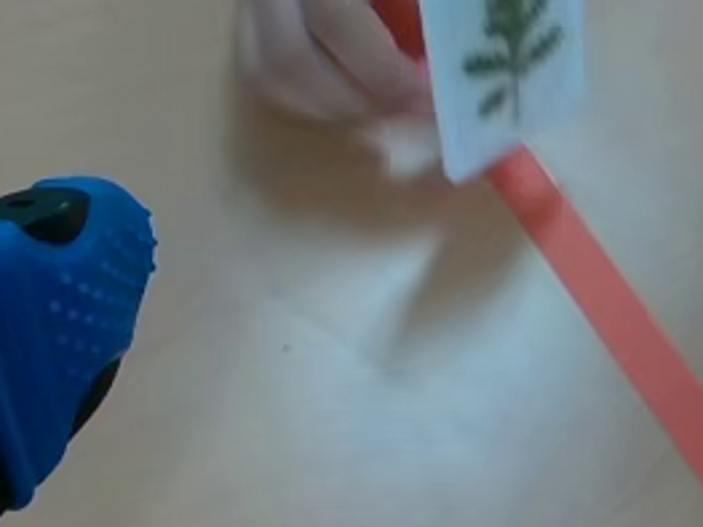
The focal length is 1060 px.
Prompt: Depth of the spot at pixel (x=549, y=279) from the viewer?
Options: 27.8 inches | 13.6 inches
Response: 13.6 inches

Prompt: Now determine: the spot at pixel (x=132, y=381) or the spot at pixel (x=81, y=105), which is farther from the camera?
Options: the spot at pixel (x=81, y=105) | the spot at pixel (x=132, y=381)
Response: the spot at pixel (x=81, y=105)

Prompt: What depth would a depth sensor at the camera report for the spot at pixel (x=380, y=343)?
Options: 13.2 inches | 33.9 inches | 21.2 inches
Response: 13.2 inches

Prompt: camera to the spot at pixel (x=33, y=70) distance pls
Options: 10.3 inches | 15.4 inches | 6.9 inches
Response: 15.4 inches

